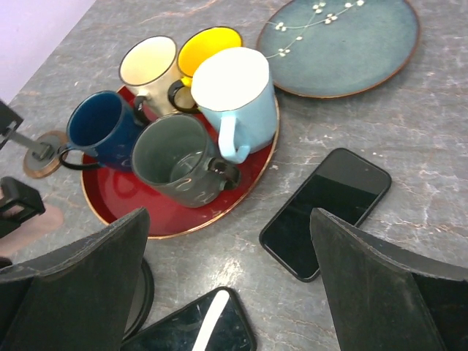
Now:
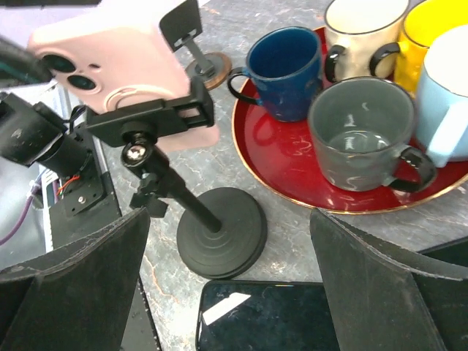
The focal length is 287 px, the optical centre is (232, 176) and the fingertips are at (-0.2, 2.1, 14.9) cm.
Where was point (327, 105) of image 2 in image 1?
[145, 152]
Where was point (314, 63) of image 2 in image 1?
[124, 117]
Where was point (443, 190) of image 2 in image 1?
[259, 174]
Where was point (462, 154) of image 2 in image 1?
[258, 143]
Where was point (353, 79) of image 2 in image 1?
[156, 121]
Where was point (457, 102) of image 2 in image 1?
[222, 115]
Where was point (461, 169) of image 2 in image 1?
[262, 155]
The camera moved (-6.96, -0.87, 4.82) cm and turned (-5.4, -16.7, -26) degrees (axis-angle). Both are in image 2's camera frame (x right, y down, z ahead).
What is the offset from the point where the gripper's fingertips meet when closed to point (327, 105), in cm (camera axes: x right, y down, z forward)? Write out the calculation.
In image 1: (145, 152)
Lens distortion: small
Without the rotation = (145, 152) rotated by (5.4, 16.7, 26) degrees = (253, 110)
Parallax in x = 253 - 327 = -74 px
Pixels from centre = 253 - 232 = 21 px
Depth = (focal length * move right - pixels from centre * move ahead) / parallax = (287 * (-6.96) - 21 * 4.82) / (-74) = (-1997.52 - 101.22) / (-74) = -2098.74 / (-74) = 28.4 cm
Right of the camera = (x - centre x) * depth / focal length = (327 - 232) * 28.4 / 287 = 9.4 cm
Down from the camera = (y - centre y) * depth / focal length = (105 - 176) * 28.4 / 287 = -7.0 cm
From the fingertips = (right, down, depth) - fingertips = (9.4, -7.0, 28.4) - (-0.2, 2.1, 14.9) = (9.6, -9.1, 13.5) cm
Would the fingertips close on that exact spot? no
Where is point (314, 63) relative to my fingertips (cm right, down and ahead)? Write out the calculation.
In image 1: (124, 117)
Lens distortion: small
Without the rotation = (124, 117) rotated by (5.4, 16.7, 26) degrees = (249, 70)
Parallax in x = 249 - 314 = -65 px
Pixels from centre = 249 - 232 = 17 px
Depth = (focal length * move right - pixels from centre * move ahead) / parallax = (287 * (-6.96) - 17 * 4.82) / (-65) = (-1997.52 - 81.94) / (-65) = -2079.46 / (-65) = 32.0 cm
Right of the camera = (x - centre x) * depth / focal length = (314 - 232) * 32.0 / 287 = 9.1 cm
Down from the camera = (y - centre y) * depth / focal length = (63 - 176) * 32.0 / 287 = -12.6 cm
From the fingertips = (right, down, depth) - fingertips = (9.1, -12.6, 32.0) - (-0.2, 2.1, 14.9) = (9.3, -14.7, 17.1) cm
Would the fingertips close on that exact spot? no
